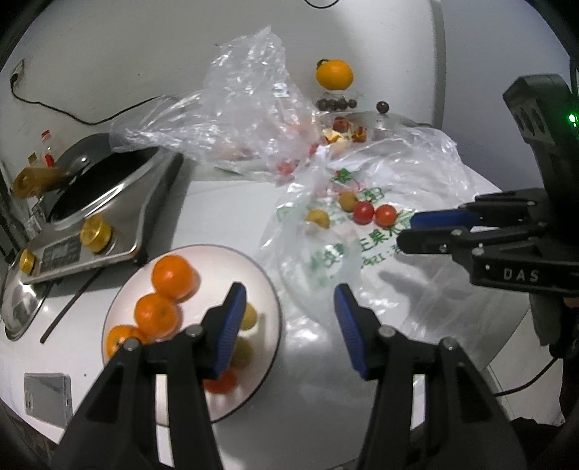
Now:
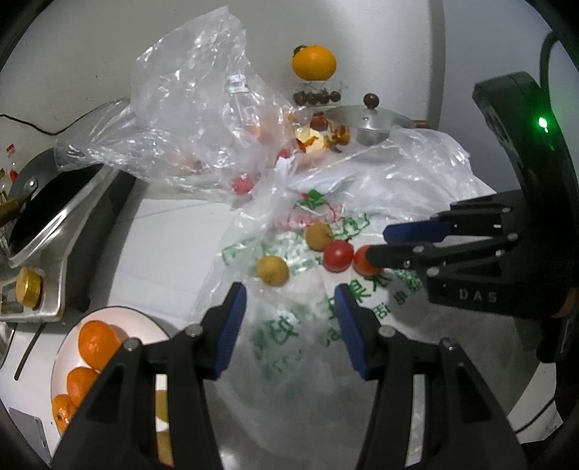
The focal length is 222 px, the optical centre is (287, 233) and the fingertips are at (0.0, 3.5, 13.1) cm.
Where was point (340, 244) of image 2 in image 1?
[365, 204]
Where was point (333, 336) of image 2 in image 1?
[364, 262]
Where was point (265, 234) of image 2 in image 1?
[310, 198]
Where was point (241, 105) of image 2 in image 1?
[284, 107]
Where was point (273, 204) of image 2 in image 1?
[316, 177]
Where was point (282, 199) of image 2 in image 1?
[322, 174]
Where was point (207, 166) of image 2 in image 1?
[257, 153]
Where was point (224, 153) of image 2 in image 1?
[272, 143]
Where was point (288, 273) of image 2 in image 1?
[329, 222]
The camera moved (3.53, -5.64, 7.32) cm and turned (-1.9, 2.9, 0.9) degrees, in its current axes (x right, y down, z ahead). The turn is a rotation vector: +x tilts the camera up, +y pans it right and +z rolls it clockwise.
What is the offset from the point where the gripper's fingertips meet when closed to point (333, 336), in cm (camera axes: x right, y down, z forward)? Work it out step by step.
In image 1: (364, 262)
Lens distortion: too large to triangulate
Depth ≈ 15.3 cm
Right of the camera ≈ 3.4 cm
Down from the camera ≈ 7.8 cm
From the fingertips = (right, down, depth) - fingertips = (3.4, 7.8, 15.3) - (0.0, 3.5, 13.1) = (3.4, 4.3, 2.2) cm
Between the fingers? no
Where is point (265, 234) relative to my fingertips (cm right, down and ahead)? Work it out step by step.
In image 1: (310, 198)
Lens distortion: small
Corrected for the turn = (310, 198) rotated by (1.9, -2.9, -0.9) degrees = (298, 190)
Disparity in y = 190 - 234 = -44 px
Pixels from centre = 190 - 233 = -43 px
Depth = (focal length · move down - pixels from centre · move ahead) / disparity = (222 · (-5.64) - (-43) · 7.32) / (-44) = (-1252.08 - (-314.76)) / (-44) = -937.32 / (-44) = 21.3 cm
Right of the camera = (x - centre x) · depth / focal length = (265 - 287) · 21.3 / 222 = -2.1 cm
Down from the camera = (y - centre y) · depth / focal length = (234 - 233) · 21.3 / 222 = 0.1 cm
From the fingertips = (right, down, depth) - fingertips = (-2.1, 0.1, 21.3) - (0.0, 3.5, 13.1) = (-2.1, -3.4, 8.2) cm
Between the fingers? no
